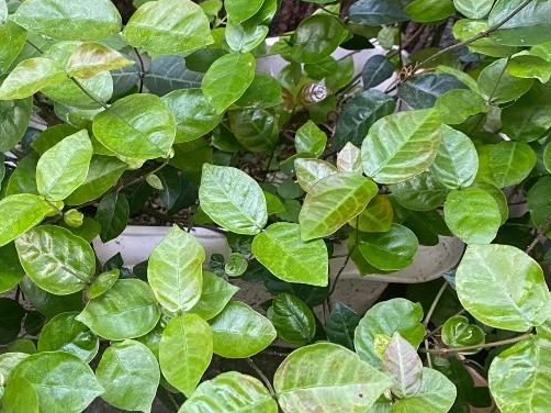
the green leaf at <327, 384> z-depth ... 39.8 centimetres
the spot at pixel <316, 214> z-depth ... 44.5 centimetres
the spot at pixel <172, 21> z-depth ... 46.1 centimetres
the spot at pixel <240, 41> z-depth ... 51.9 centimetres
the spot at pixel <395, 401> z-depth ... 42.3 centimetres
